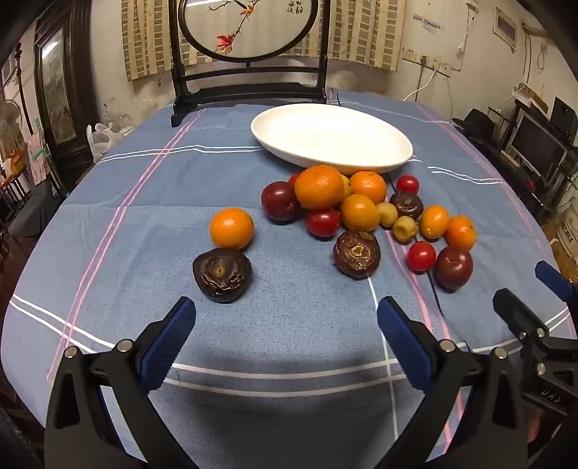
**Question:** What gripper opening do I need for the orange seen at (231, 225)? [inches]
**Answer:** 1.5 in

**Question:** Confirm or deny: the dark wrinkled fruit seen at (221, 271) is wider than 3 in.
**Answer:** No

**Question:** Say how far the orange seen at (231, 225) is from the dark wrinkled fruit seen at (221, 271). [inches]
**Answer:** 1.5 in

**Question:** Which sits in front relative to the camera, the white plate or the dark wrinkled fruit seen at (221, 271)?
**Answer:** The dark wrinkled fruit

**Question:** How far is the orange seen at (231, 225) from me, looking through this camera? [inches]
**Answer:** 7.0 in

